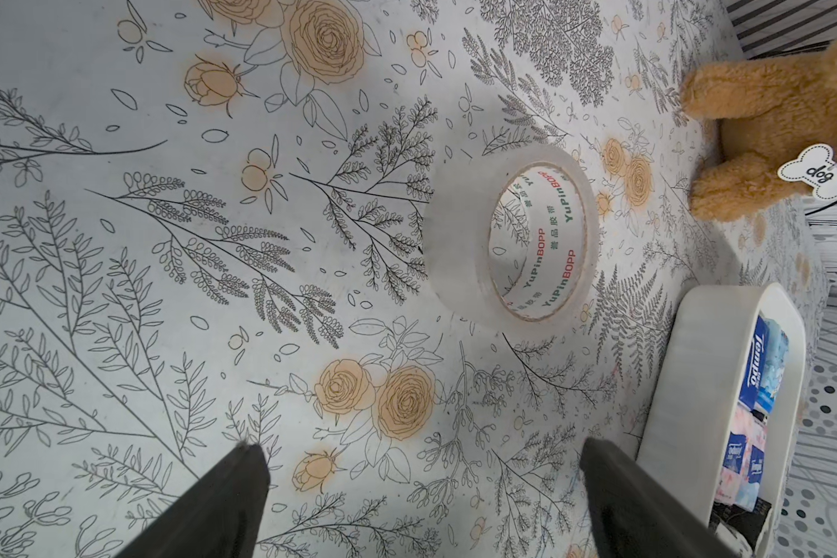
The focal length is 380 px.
Question: In a straight line, how far is the white storage box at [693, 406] from the fingertips in inches?
Answer: 13.2 inches

Question: What two moves in the plane at right angles to the fingers would put the TCP in line with the tape roll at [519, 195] in inches?
Answer: right by 2.7 inches, then up by 0.1 inches

Question: to point at the brown plush dog how must the gripper move in left right and up down
In inches, please.
Answer: right by 12.1 inches, then up by 1.5 inches

Question: Depth of the brown plush dog from the viewer in inches?
Answer: 12.8 inches

Question: How far in the gripper's pointing direction does the tape roll lie beyond the fingertips in inches?
Answer: 6.9 inches

